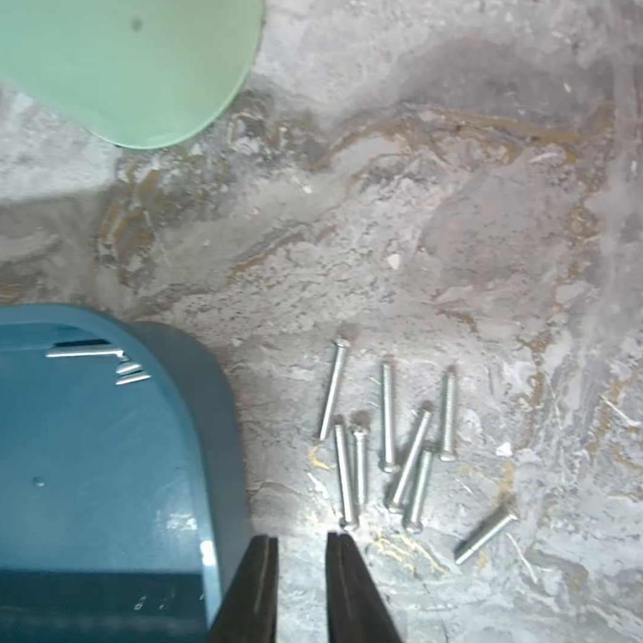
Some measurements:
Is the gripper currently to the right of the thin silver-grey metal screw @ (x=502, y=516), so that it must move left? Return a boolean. false
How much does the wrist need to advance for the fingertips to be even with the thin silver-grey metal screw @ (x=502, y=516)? 0.057 m
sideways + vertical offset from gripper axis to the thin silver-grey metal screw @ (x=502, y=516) 0.082 m right, then 0.055 m down
